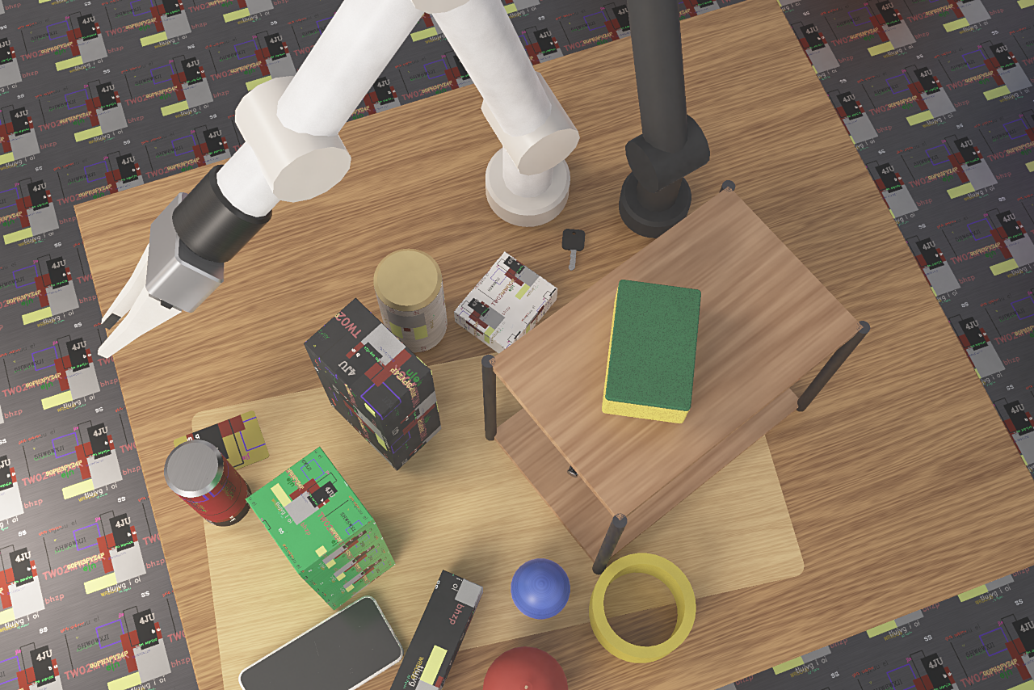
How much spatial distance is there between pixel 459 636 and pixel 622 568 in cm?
16.5

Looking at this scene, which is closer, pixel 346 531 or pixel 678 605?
pixel 346 531

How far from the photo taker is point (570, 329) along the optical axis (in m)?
0.981

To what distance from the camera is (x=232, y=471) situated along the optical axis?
1.065 metres

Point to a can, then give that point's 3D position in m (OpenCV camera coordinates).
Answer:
(412,298), at (-0.100, -0.044, 1.098)

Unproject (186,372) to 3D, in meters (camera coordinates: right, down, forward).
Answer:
(-0.344, 0.029, 1.198)

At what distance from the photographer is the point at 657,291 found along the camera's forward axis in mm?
950

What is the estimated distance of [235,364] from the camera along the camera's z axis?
120.2cm

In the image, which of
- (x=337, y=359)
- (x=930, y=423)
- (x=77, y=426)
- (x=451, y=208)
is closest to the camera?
(x=337, y=359)

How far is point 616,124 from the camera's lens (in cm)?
131.0

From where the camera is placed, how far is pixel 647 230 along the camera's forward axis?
1.241 metres

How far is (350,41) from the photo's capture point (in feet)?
2.837

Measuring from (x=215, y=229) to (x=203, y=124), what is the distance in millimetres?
1254

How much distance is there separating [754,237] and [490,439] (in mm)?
342

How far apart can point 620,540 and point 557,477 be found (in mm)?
88

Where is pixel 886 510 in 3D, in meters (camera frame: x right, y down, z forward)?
(0.371, 0.166, 1.155)

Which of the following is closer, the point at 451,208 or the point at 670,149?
the point at 670,149

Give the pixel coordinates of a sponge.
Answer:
(652,351)

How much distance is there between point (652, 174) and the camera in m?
1.139
